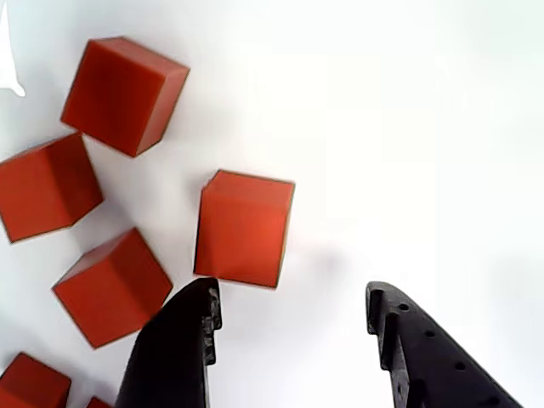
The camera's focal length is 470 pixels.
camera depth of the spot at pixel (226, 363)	15.2cm
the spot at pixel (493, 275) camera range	13.6cm
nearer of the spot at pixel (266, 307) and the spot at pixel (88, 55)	the spot at pixel (88, 55)
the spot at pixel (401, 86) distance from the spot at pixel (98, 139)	8.1cm
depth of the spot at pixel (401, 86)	12.2cm
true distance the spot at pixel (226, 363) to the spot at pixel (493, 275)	9.4cm
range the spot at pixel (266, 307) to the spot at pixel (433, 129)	7.4cm
